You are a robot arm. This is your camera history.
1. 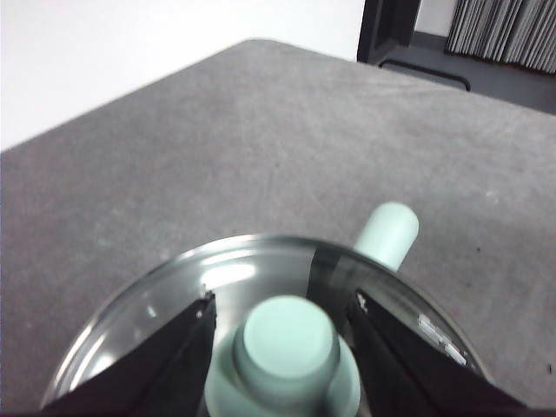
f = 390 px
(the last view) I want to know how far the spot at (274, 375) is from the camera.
4.1 inches
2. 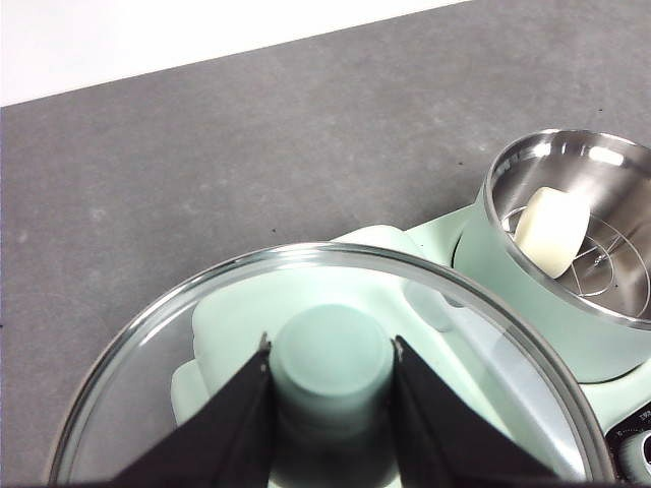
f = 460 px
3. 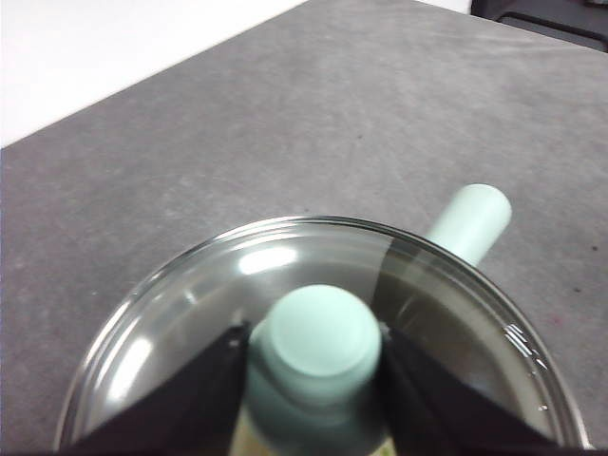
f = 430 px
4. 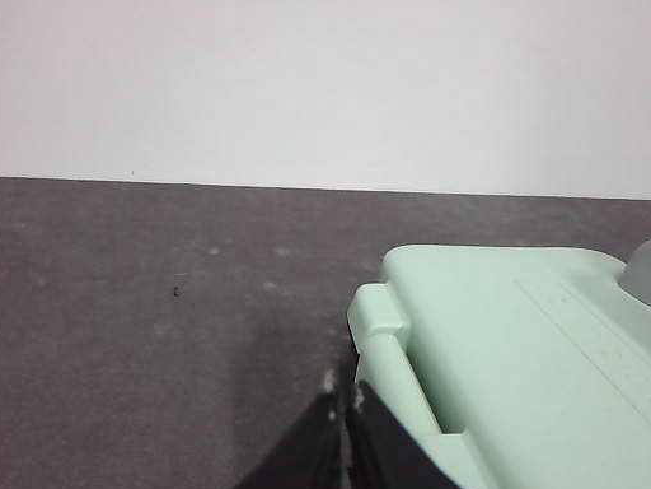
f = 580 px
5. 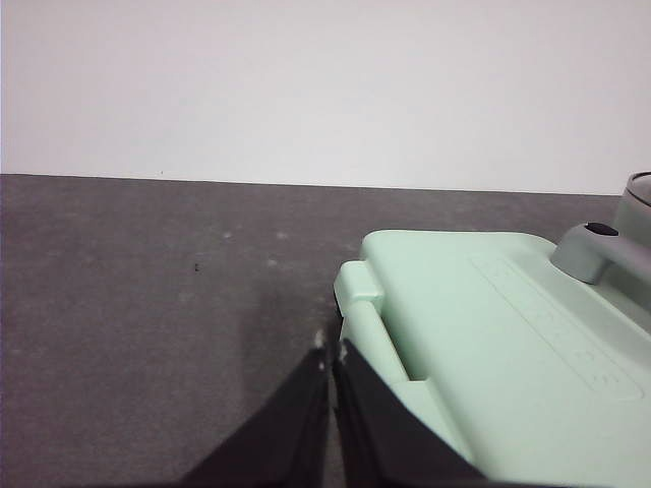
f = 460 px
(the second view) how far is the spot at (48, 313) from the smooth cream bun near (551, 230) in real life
15.0 inches
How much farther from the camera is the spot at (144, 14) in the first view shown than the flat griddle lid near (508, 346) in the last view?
13.1 inches
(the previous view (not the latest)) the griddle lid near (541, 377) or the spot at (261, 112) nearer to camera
the griddle lid near (541, 377)
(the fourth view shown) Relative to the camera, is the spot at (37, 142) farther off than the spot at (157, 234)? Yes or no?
yes
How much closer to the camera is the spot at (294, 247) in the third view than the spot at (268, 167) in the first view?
11.5 inches
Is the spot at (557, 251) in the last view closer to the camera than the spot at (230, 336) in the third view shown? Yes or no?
no
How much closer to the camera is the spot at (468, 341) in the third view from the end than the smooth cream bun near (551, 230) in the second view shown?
5.0 inches
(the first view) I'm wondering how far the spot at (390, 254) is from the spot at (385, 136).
13.8 inches
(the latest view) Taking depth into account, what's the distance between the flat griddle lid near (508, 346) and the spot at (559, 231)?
18.3 inches
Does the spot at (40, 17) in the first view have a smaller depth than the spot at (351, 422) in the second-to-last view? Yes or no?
no
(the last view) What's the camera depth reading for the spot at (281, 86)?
25.9 inches
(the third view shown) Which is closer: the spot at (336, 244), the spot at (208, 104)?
the spot at (336, 244)
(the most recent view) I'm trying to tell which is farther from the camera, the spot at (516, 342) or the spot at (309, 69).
the spot at (309, 69)
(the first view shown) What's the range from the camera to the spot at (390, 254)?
9.2 inches
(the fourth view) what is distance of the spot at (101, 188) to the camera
26.4 inches
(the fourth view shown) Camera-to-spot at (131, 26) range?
24.7 inches
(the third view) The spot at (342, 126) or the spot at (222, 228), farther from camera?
the spot at (342, 126)
